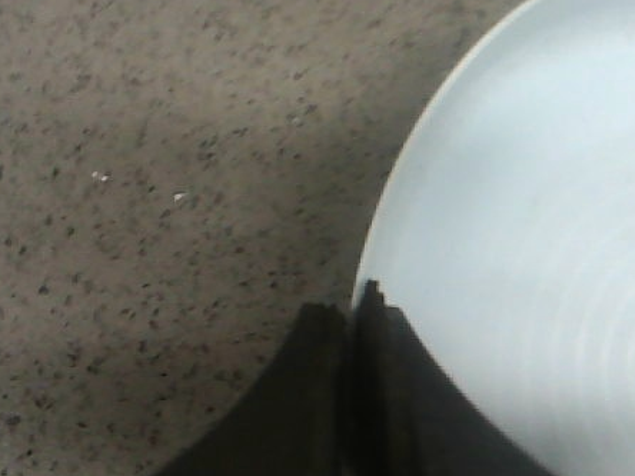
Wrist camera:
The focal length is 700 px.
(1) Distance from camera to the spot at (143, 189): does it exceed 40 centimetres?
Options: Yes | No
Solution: No
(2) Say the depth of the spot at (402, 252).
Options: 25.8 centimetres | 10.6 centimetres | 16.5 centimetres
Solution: 16.5 centimetres
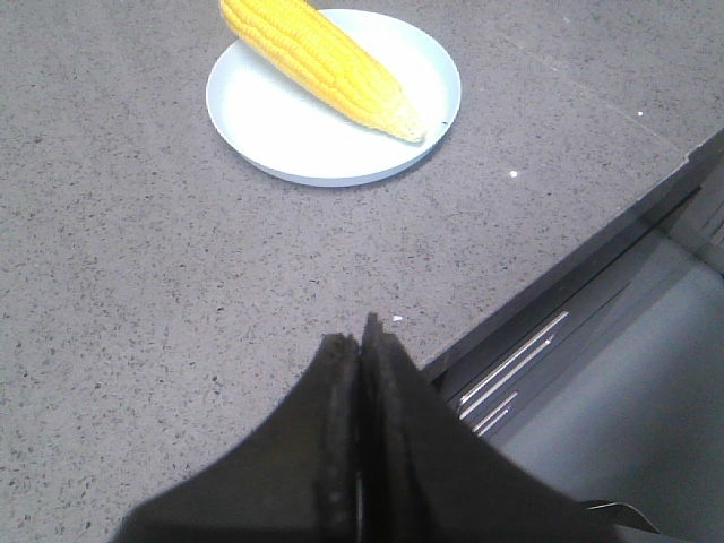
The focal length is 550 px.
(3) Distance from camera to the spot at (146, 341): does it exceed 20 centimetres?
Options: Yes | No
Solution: Yes
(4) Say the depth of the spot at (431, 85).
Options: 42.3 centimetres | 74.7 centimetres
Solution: 42.3 centimetres
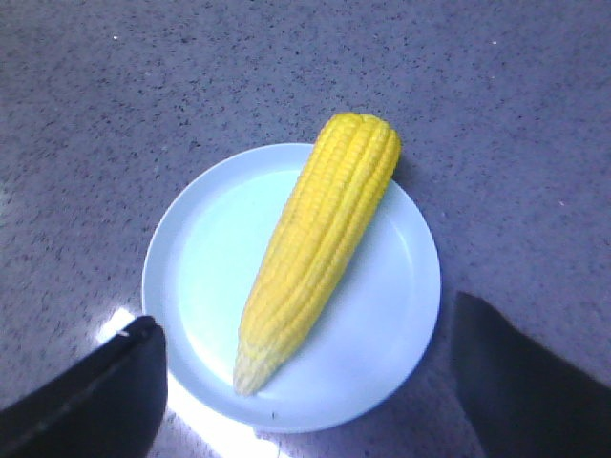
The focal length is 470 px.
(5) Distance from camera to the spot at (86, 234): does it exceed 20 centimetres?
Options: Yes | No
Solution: Yes
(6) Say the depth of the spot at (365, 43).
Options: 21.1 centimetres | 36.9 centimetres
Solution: 36.9 centimetres
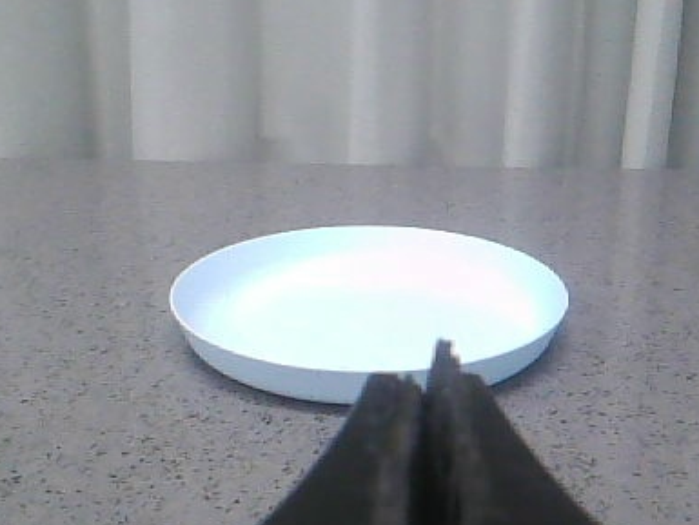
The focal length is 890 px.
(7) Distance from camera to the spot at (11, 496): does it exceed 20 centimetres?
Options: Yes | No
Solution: Yes
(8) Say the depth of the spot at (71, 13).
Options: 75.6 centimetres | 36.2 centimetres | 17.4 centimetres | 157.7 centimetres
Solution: 75.6 centimetres
